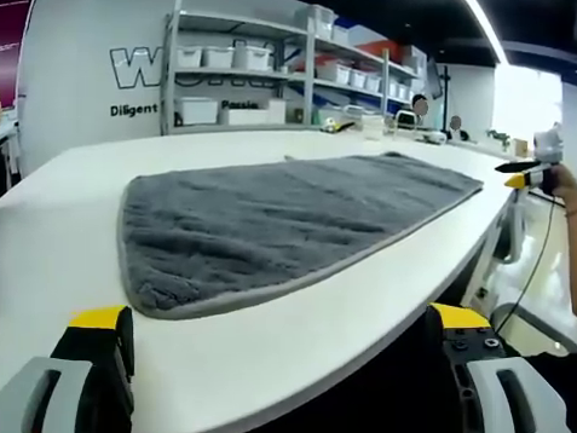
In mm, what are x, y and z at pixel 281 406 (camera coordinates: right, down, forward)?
(-2, 88, 95)

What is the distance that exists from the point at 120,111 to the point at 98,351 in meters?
2.84

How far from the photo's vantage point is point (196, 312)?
0.14 meters

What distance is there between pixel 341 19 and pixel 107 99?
366.4 cm

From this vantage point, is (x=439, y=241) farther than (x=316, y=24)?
No

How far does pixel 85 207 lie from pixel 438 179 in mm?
614

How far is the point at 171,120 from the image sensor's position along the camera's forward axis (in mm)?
1968

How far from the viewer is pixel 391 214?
293 mm

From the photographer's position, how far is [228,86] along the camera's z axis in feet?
8.76

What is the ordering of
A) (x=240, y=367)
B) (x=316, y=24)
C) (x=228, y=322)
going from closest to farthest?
(x=240, y=367), (x=228, y=322), (x=316, y=24)

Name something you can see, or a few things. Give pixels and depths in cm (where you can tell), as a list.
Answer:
- grey towel (272,223): 25.3 cm
- white table (44,259)

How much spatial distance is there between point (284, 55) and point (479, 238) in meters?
3.42

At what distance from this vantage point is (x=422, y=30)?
3.27 m

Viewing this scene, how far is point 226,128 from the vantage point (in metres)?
2.37

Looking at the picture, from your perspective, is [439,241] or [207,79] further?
[207,79]

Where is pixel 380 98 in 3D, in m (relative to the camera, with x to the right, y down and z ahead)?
(1.541, -1.910, 3.731)

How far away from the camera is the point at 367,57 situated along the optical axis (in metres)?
3.05

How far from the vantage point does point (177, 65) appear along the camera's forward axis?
1880mm
